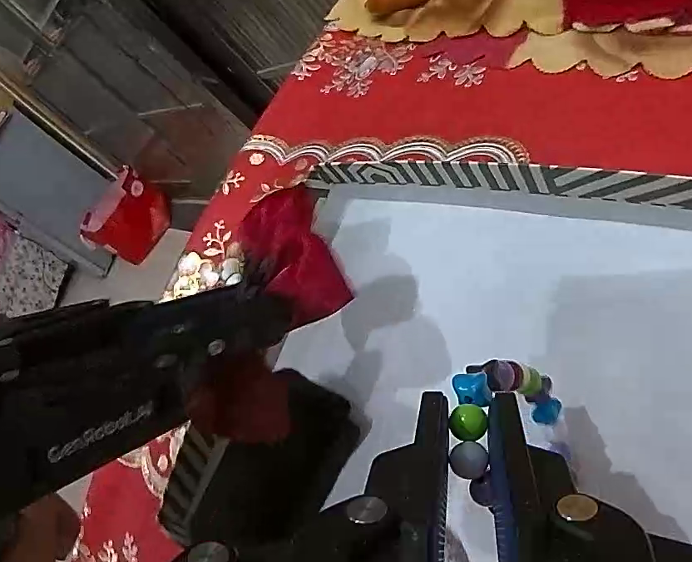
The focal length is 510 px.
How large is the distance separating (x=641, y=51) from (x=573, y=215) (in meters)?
0.12

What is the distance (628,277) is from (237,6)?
0.98m

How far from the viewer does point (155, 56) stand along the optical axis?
108.6cm

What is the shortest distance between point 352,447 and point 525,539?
0.17m

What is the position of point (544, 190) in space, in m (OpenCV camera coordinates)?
(0.087, -0.040, 0.212)

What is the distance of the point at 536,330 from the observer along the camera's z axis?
20.7cm

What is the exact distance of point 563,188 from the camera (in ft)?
0.67

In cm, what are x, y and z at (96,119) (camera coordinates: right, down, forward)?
(-109.8, -66.8, 194.0)

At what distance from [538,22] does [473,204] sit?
14.7 centimetres

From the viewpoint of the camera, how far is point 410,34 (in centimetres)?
38.2

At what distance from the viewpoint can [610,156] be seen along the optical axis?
22.5 cm

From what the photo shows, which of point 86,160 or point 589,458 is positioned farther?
point 86,160

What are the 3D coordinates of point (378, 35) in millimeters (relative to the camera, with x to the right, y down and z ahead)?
(20, -214, 412)

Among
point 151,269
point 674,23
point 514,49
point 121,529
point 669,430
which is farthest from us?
point 151,269

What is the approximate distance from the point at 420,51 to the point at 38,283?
10.451ft

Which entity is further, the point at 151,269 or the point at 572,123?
the point at 151,269

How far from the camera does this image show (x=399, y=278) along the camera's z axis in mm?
267

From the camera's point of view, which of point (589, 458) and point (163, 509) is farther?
point (163, 509)

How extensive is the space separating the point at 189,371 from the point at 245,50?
3.573 ft

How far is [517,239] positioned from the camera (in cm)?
23.3

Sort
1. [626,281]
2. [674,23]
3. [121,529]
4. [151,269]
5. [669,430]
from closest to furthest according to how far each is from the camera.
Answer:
[669,430]
[626,281]
[674,23]
[121,529]
[151,269]

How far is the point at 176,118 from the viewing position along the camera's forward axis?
4.828 feet

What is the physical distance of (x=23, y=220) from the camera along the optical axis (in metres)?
2.42
